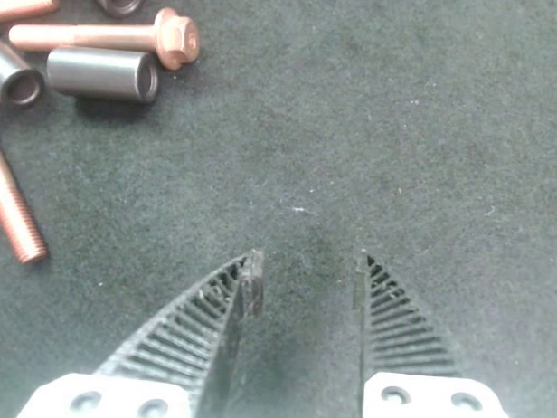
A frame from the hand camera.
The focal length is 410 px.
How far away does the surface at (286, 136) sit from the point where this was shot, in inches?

5.9

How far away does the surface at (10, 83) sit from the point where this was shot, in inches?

6.2

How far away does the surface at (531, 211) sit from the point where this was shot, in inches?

5.5

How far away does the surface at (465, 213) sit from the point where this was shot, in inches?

5.5

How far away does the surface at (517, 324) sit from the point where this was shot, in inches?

5.3

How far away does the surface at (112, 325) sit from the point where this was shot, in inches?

5.8

